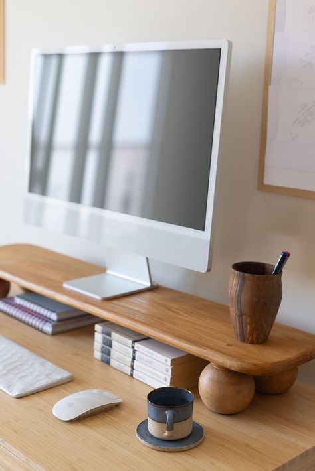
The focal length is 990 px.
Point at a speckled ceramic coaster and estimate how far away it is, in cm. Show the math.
Position in the image: (169, 443)
Opposite edges: (137, 438), (202, 440)
Span in pixels = √((202 − 137)² + (440 − 438)²) = 65 px
True span ≈ 9.5 cm
Depth = focal length × true span / span in pixels = 990 × 9.5 / 65 = 144.7 cm
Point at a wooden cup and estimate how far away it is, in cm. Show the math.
Position in the image: (254, 300)
Opposite edges: (252, 343), (255, 262)
Span in pixels = √((255 − 252)² + (343 − 262)²) = 81 px
True span ≈ 12.4 cm
Depth = focal length × true span / span in pixels = 990 × 12.4 / 81 = 151.6 cm
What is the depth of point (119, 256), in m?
1.837
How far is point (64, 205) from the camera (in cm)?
187.2
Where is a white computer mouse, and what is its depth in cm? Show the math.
Position in the image: (84, 404)
Opposite edges: (52, 411), (119, 397)
Span in pixels = √((119 − 52)² + (411 − 397)²) = 68 px
True span ≈ 10.4 cm
Depth = focal length × true span / span in pixels = 990 × 10.4 / 68 = 151.4 cm
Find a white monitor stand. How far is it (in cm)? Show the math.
Position in the image: (116, 277)
Opposite edges: (65, 287), (149, 269)
Span in pixels = √((149 − 65)² + (287 − 269)²) = 86 px
True span ≈ 15.8 cm
Depth = focal length × true span / span in pixels = 990 × 15.8 / 86 = 181.9 cm
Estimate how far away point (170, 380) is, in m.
1.581
